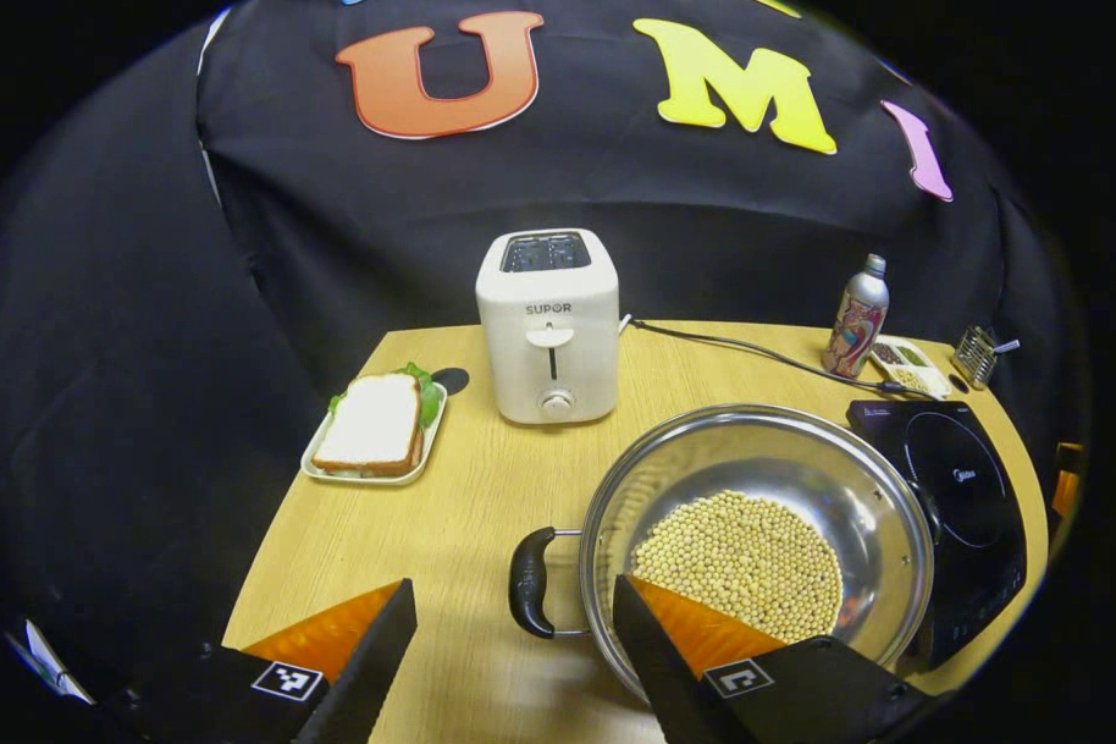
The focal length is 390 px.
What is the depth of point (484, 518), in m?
0.31
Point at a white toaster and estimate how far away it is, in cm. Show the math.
Position in the image: (548, 273)
Endpoints: (483, 330), (617, 321)
Span in pixels = √((617 − 483)² + (330 − 321)²) = 134 px
Actual span ≈ 10.8 cm
Distance from the camera = focal length × actual span ÷ span in pixels = 390 × 10.8 ÷ 134 = 31.4 cm
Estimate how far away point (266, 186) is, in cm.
40.2
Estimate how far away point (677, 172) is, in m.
0.41
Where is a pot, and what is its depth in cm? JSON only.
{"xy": [771, 452], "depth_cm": 26.7}
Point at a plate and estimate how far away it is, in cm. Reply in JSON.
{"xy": [309, 468], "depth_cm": 34.7}
